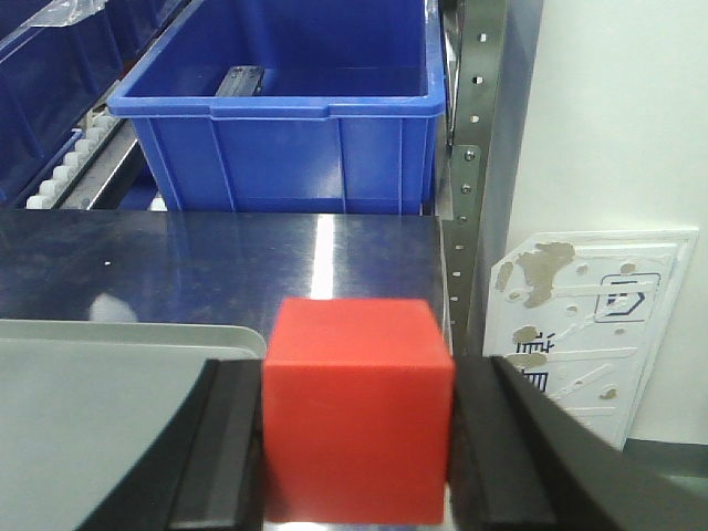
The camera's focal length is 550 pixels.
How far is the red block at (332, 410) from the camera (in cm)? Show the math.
Real size ≈ 3.3 cm
Edges: (264, 409), (450, 412)
Apparent size = √((450 − 264)² + (412 − 409)²) = 186 px
Distance from the camera = focal length × real size ÷ apparent size = 550 × 3.3 ÷ 186 = 9.8 cm
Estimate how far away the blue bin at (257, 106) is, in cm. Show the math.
Real size ≈ 34.1 cm
Edges: (110, 106), (444, 106)
Apparent size = 444 − 110 = 334 px
Distance from the camera = focal length × real size ÷ apparent size = 550 × 34.1 ÷ 334 = 56.2 cm
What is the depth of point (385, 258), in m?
0.56
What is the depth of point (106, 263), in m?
0.57
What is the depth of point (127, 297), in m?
0.52
